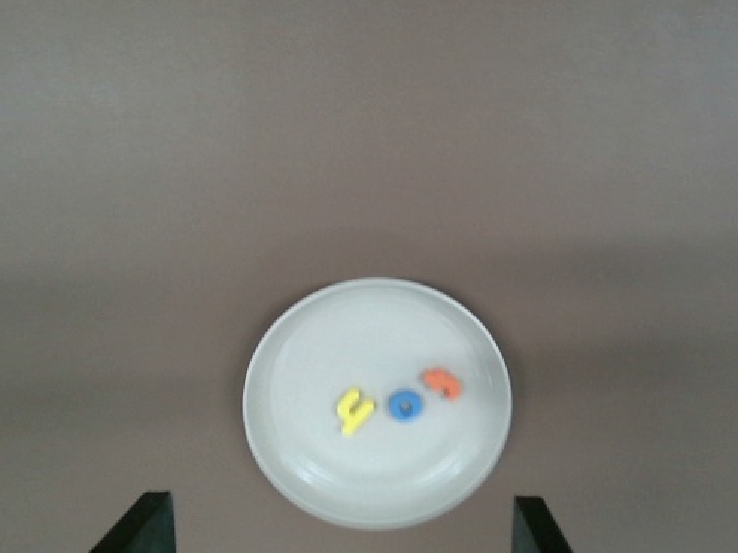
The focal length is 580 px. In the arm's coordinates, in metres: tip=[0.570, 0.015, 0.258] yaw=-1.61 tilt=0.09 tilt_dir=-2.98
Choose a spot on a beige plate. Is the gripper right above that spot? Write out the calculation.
Beige plate: pixel (279, 459)
Spot straight below the gripper: (361, 306)
Gap right in the picture ≈ -0.066 m
Gap up in the picture ≈ -0.119 m
Picture right, in the arm's axes = (cos(yaw), sin(yaw)) = (cos(-1.61), sin(-1.61)) = (-0.039, -0.999)
Picture up, in the arm's axes = (-sin(yaw), cos(yaw)) = (0.999, -0.039)
Move = gap right × picture right + gap up × picture up = -0.066 × (-0.039, -0.999) + (-0.119) × (0.999, -0.039) = (-0.116, 0.071) m
Target = tip + move = (0.570, 0.015) + (-0.116, 0.071) = (0.454, 0.086) m
Distance to move = √((-0.116)² + 0.071²) = 0.136 m
Lined up (within 0.02 m)? 0.136 ≥ 0.02, so no
